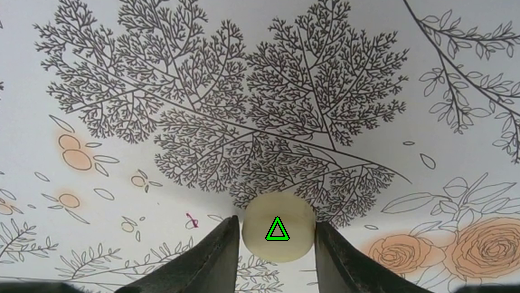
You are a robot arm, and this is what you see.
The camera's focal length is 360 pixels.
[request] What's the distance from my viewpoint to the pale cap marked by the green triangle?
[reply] 13.6 cm.
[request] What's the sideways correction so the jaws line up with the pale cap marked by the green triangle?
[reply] Right 0.1 cm.
